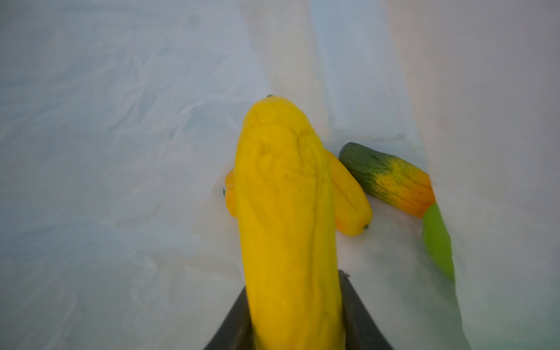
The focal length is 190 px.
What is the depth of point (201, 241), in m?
0.271
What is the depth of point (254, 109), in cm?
8.5
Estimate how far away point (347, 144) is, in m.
0.259
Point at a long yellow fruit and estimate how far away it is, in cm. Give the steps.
Position in the image: (283, 174)
Endpoints: (239, 228), (334, 221)
Size in pixels = √((334 − 239)² + (228 − 221)²) = 95 px
Physical size ≈ 3.6 cm
Distance = focal length × physical size ÷ size in pixels = 190 × 3.6 ÷ 95 = 7.2 cm
